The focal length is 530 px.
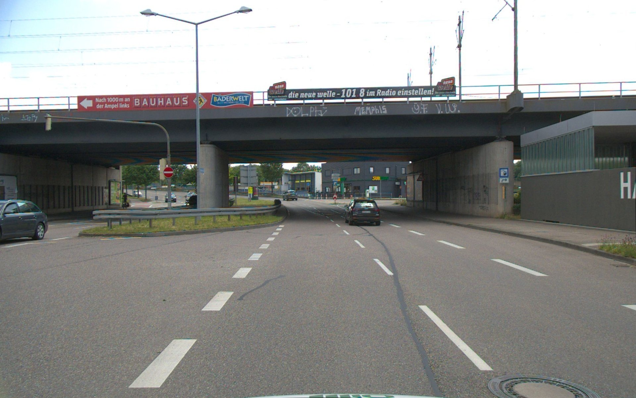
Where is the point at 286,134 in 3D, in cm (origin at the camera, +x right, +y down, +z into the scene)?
(-256, -400, 3688)

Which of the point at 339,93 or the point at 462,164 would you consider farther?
the point at 462,164

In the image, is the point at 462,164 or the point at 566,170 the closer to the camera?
the point at 566,170

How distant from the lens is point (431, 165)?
167 feet

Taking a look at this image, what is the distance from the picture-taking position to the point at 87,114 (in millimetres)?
36034

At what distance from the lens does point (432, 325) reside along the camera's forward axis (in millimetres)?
6575

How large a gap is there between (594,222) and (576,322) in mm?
19253

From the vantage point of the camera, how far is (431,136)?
36061 millimetres

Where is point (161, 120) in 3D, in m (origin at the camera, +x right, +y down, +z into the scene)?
(-10.75, -4.75, 35.49)

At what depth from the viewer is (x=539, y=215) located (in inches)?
1166

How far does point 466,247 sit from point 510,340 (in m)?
11.8

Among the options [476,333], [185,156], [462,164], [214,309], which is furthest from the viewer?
[185,156]

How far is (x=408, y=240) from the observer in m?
19.8

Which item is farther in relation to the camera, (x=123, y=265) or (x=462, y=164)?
(x=462, y=164)

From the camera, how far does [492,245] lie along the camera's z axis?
1784 centimetres

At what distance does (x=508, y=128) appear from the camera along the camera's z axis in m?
35.6

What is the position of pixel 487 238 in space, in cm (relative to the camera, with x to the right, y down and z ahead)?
(644, 160, 2099)

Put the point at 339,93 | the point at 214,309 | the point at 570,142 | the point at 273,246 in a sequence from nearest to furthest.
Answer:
the point at 214,309 < the point at 273,246 < the point at 570,142 < the point at 339,93

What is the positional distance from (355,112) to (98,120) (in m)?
17.2

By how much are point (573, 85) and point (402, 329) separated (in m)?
31.5

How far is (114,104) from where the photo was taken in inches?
1409

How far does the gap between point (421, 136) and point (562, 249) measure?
66.5ft

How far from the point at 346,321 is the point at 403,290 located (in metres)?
2.56
